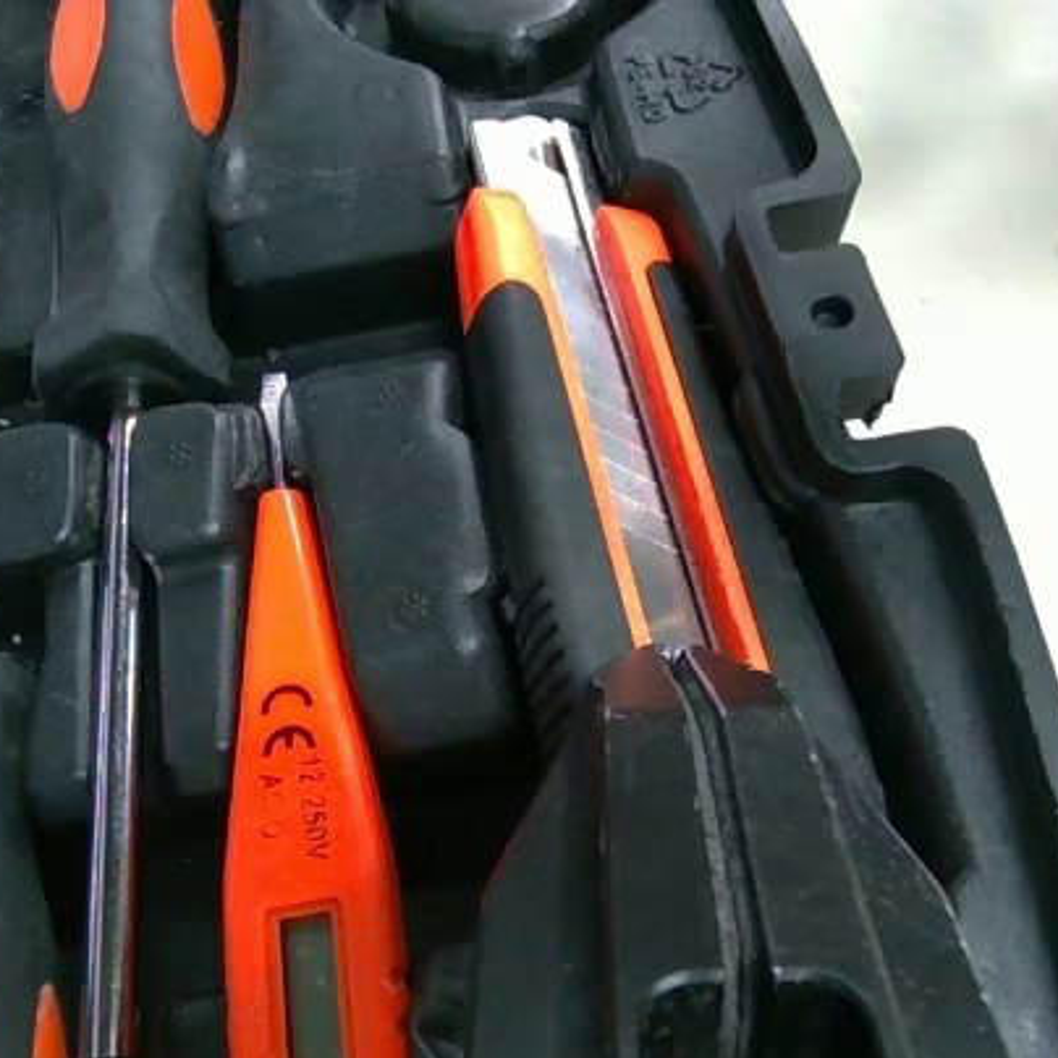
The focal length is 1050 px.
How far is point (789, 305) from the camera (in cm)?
12.4
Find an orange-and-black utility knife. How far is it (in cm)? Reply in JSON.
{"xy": [585, 394], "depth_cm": 12.4}
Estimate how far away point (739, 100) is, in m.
0.143
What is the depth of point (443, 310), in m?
0.148
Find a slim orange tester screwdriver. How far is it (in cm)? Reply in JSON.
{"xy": [294, 862], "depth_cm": 10.4}
